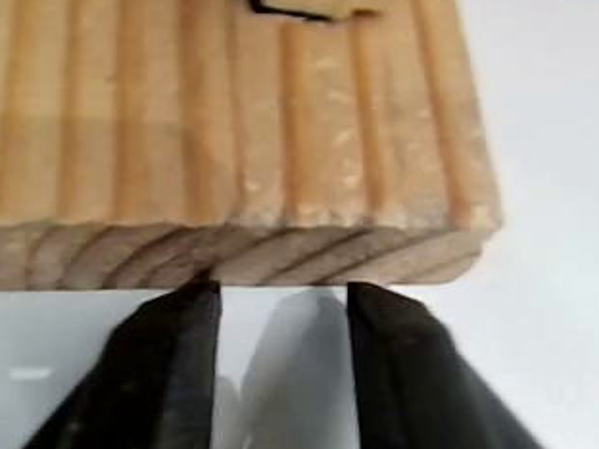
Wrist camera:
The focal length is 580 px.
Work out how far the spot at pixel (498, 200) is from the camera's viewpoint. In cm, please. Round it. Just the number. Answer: 9
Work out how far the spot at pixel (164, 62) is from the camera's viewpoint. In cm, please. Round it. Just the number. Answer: 10
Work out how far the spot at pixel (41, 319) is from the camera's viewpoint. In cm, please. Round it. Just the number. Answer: 10
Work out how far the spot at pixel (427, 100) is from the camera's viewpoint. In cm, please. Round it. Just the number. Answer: 10
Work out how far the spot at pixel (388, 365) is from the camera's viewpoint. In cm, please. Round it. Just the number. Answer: 7
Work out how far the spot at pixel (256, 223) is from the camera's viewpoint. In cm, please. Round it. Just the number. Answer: 9
